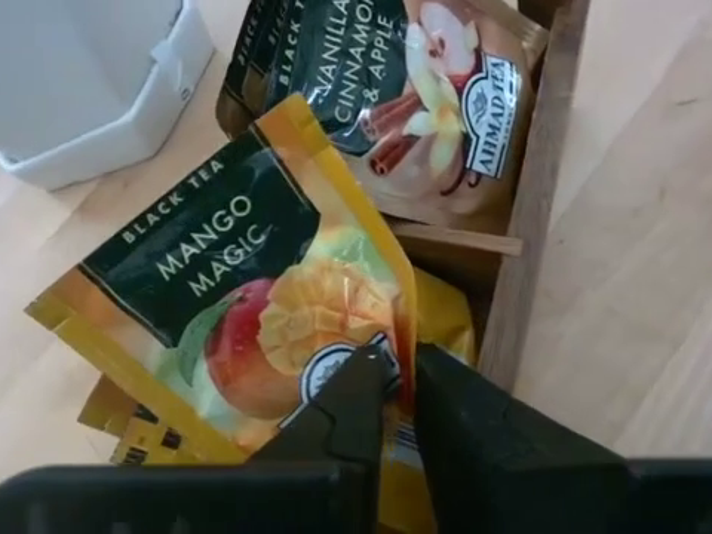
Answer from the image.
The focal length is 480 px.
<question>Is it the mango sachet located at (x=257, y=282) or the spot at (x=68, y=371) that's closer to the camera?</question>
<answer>the mango sachet located at (x=257, y=282)</answer>
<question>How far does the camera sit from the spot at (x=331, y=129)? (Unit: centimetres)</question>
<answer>11.3 cm</answer>
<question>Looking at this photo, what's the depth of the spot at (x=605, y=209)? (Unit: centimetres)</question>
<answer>16.0 cm</answer>
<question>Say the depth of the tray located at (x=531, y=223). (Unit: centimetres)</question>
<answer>11.5 cm</answer>
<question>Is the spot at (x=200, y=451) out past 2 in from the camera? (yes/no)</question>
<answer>yes</answer>
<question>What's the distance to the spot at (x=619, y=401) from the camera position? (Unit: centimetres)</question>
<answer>13.6 cm</answer>
